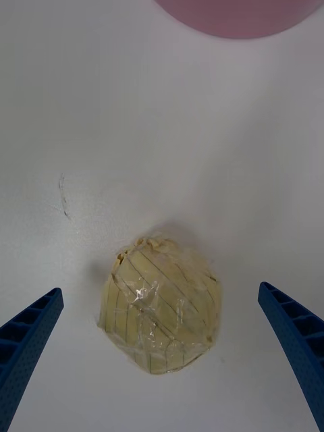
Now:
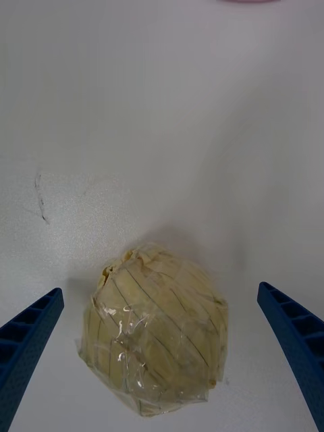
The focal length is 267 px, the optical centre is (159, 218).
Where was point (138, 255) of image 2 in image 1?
[148, 241]
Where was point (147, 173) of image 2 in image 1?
[153, 176]
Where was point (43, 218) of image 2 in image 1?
[65, 214]
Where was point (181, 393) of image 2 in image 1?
[185, 345]
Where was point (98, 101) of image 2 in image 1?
[113, 117]
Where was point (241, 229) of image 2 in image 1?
[232, 224]
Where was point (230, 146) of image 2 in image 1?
[222, 154]
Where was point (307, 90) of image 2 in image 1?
[285, 109]
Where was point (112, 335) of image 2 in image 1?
[129, 301]
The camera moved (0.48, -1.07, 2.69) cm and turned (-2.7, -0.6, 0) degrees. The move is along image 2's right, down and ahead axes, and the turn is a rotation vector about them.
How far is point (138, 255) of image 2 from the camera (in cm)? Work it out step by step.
Match in image 1: (148, 241)
Lens distortion: small
With the camera's turn undone = (148, 241) rotated by (2.7, 0.6, 0) degrees = (151, 228)
Shift in y = 228 - 255 = -27 px
Pixels from centre = 228 - 218 = 10 px
Depth = (focal length * move down - pixels from centre * move ahead) / shift = (267 * (-1.07) - 10 * 2.69) / (-27) = (-285.69 - 26.9) / (-27) = -312.59 / (-27) = 11.6 cm
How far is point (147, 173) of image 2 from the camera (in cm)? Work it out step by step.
Match in image 1: (153, 176)
Lens distortion: small
With the camera's turn undone = (153, 176) rotated by (2.7, 0.6, 0) degrees = (156, 163)
Shift in y = 163 - 173 = -10 px
Pixels from centre = 163 - 218 = -55 px
Depth = (focal length * move down - pixels from centre * move ahead) / shift = (267 * (-1.07) - (-55) * 2.69) / (-10) = (-285.69 - (-147.95)) / (-10) = -137.74 / (-10) = 13.8 cm
